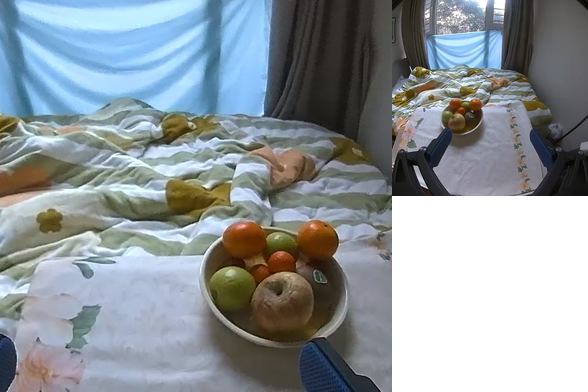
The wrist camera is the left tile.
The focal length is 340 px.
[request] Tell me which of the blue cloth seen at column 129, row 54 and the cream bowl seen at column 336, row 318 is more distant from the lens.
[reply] Given the blue cloth seen at column 129, row 54 and the cream bowl seen at column 336, row 318, the farther one from the lens is the blue cloth.
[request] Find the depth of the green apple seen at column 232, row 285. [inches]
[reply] From the viewpoint of this photo, the green apple seen at column 232, row 285 is 14.8 inches away.
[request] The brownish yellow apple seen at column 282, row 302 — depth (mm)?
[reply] The camera sees the brownish yellow apple seen at column 282, row 302 at a depth of 335 millimetres.
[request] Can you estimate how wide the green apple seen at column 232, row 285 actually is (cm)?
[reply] Edge to edge, the green apple seen at column 232, row 285 spans 5.3 centimetres.
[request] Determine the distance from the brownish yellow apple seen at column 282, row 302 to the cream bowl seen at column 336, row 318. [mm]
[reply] Between the brownish yellow apple seen at column 282, row 302 and the cream bowl seen at column 336, row 318, the distance is 93 millimetres.
